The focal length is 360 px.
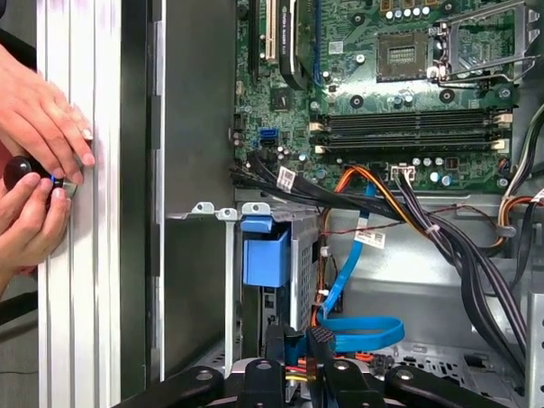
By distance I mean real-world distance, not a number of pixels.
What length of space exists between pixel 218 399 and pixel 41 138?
1.363ft

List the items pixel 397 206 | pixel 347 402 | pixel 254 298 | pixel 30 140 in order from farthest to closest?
pixel 30 140 > pixel 397 206 > pixel 254 298 > pixel 347 402

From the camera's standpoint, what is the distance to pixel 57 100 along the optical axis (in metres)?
0.437

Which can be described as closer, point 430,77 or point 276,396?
point 276,396

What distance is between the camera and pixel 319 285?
27.9 centimetres

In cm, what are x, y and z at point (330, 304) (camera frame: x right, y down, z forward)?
(4.5, 7.8, 27.5)

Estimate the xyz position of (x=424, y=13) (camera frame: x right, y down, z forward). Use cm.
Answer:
(13.1, -16.3, 30.2)

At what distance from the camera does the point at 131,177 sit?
21.3 centimetres

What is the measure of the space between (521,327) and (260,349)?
0.152 metres

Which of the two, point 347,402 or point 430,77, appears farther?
point 430,77

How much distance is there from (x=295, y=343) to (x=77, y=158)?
396 millimetres

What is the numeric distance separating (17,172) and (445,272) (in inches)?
18.63

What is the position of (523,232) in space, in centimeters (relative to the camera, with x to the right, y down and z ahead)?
(16.5, 1.9, 23.0)

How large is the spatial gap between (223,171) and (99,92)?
225 millimetres

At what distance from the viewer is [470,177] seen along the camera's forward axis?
29.8cm

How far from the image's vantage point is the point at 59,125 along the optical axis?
0.424 meters

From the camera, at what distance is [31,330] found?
1306 millimetres

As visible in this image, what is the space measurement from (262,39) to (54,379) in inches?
19.43

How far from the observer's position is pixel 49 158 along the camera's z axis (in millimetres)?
410

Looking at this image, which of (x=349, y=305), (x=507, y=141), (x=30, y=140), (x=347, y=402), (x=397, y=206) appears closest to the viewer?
(x=347, y=402)

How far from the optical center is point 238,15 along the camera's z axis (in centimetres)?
35.7

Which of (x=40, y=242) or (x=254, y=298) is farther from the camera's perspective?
(x=40, y=242)

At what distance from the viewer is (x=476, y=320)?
206 mm
